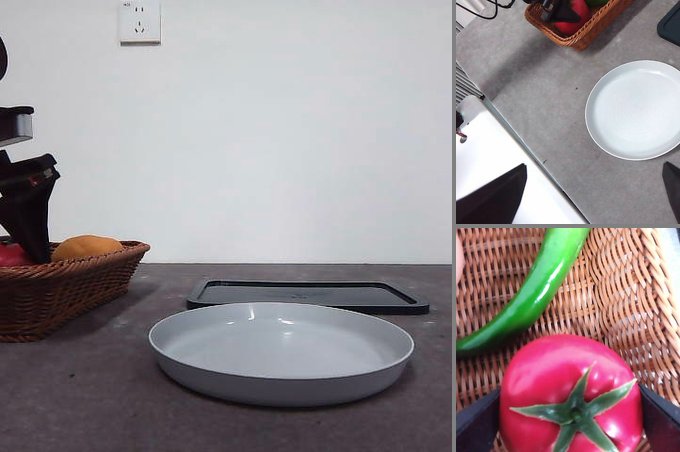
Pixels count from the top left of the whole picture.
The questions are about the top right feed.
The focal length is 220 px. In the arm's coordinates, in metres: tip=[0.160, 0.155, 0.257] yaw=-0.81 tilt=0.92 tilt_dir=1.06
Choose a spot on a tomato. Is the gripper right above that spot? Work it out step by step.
Tomato: at (581, 11)
Spot straight below the gripper: (653, 211)
Gap right in the picture ≈ -0.097 m
Gap up in the picture ≈ 0.387 m
Picture right, in the arm's axes = (cos(yaw), sin(yaw)) = (cos(-0.81), sin(-0.81)) = (0.689, -0.724)
Picture up, in the arm's axes = (-sin(yaw), cos(yaw)) = (0.724, 0.689)
Move = gap right × picture right + gap up × picture up = -0.097 × (0.689, -0.724) + 0.387 × (0.724, 0.689) = (0.213, 0.337) m
New position = tip + move = (0.160, 0.155) + (0.213, 0.337) = (0.373, 0.492) m
Length of the move = √(0.213² + 0.337²) = 0.399 m
Lined up (within 0.02 m)? 0.399 ≥ 0.02, so no
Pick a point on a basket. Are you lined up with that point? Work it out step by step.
Basket: at (596, 27)
Spot straight below the gripper: (653, 211)
Gap right in the picture ≈ -0.069 m
Gap up in the picture ≈ 0.352 m
Picture right, in the arm's axes = (cos(yaw), sin(yaw)) = (cos(-0.81), sin(-0.81)) = (0.689, -0.724)
Picture up, in the arm's axes = (-sin(yaw), cos(yaw)) = (0.724, 0.689)
Move = gap right × picture right + gap up × picture up = -0.069 × (0.689, -0.724) + 0.352 × (0.724, 0.689) = (0.207, 0.292) m
New position = tip + move = (0.160, 0.155) + (0.207, 0.292) = (0.367, 0.447) m
Length of the move = √(0.207² + 0.292²) = 0.358 m
Lined up (within 0.02 m)? 0.358 ≥ 0.02, so no
